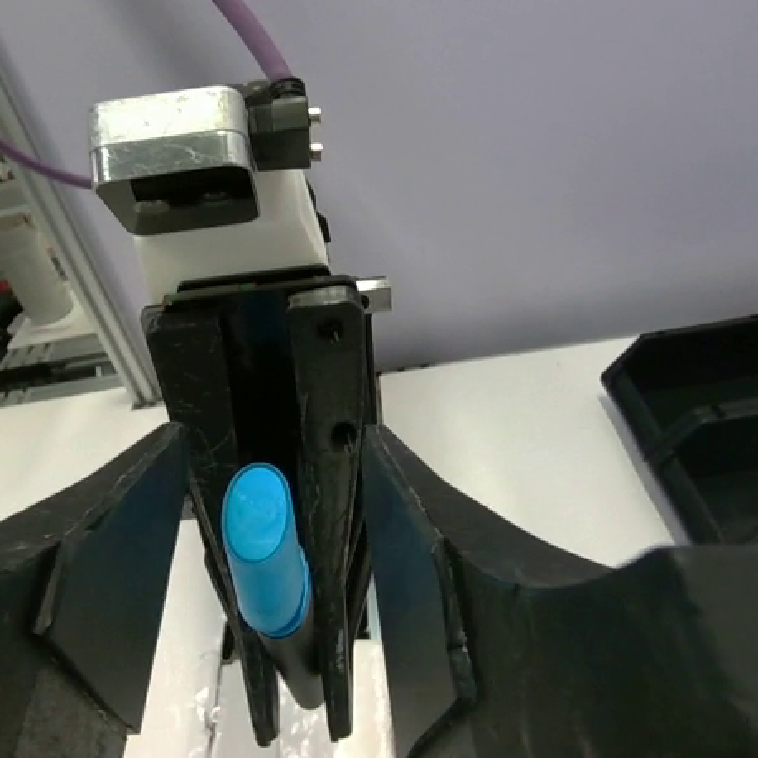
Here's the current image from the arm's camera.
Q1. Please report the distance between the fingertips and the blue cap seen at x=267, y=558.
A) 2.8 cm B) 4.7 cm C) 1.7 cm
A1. A

